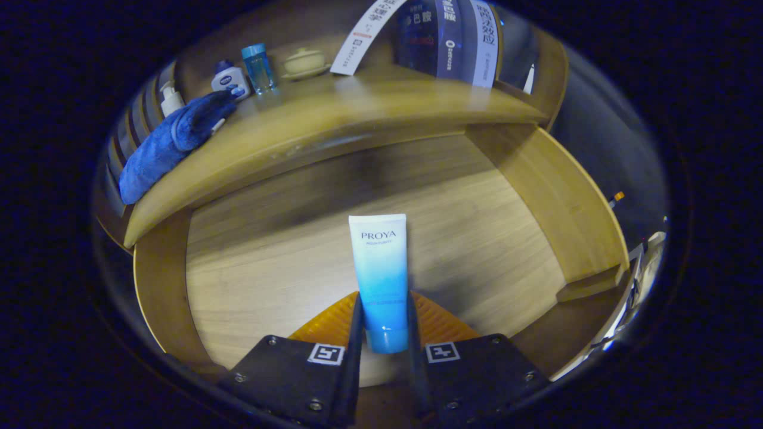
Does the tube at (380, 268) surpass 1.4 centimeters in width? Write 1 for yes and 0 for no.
1
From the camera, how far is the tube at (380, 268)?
12.2 centimeters
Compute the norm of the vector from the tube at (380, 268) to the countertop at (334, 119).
11.8 centimeters
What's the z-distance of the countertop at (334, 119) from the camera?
11.1 centimeters
